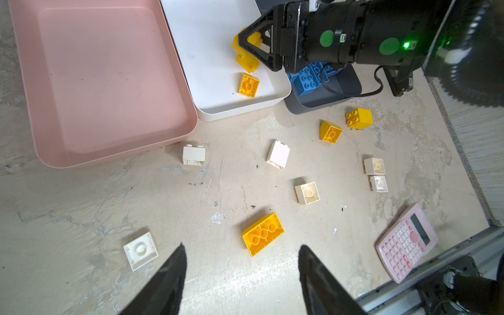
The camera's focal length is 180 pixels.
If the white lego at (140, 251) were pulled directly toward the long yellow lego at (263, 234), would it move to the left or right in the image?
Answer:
Right
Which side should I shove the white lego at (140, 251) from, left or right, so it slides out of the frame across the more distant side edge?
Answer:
Left
